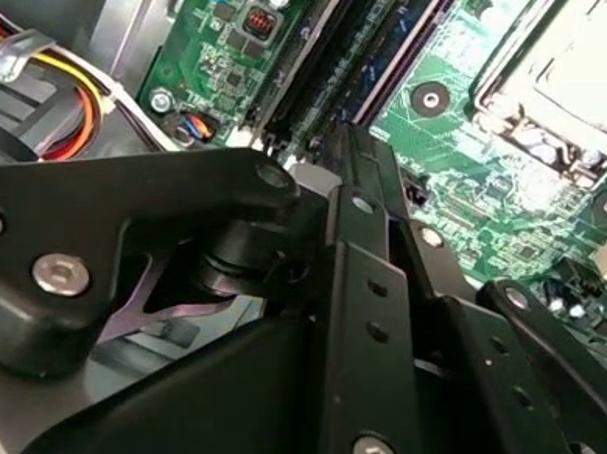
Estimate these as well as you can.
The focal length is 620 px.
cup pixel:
no cup visible
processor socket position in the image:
604,52
